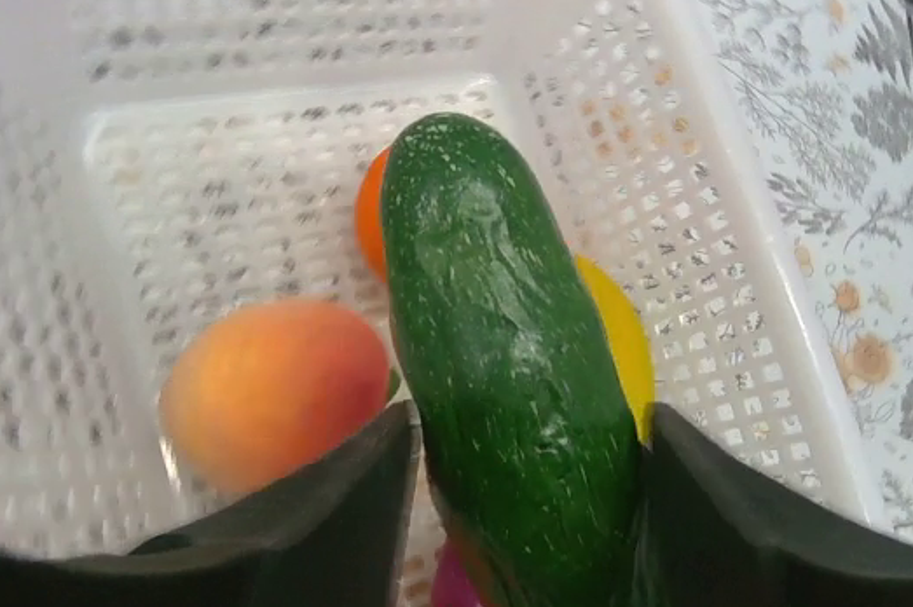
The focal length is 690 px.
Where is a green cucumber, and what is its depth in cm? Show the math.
Position in the image: (510, 412)
Edges: (428, 462), (629, 410)
Size in the image = sqrt((629 - 428)^2 + (462 - 410)^2) = 208 px
Physical size: about 4.2 cm
Depth = focal length * physical size / size in the image = 690 * 4.2 / 208 = 13.9 cm
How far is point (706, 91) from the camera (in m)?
0.263
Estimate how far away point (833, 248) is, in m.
0.413
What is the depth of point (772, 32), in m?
0.437
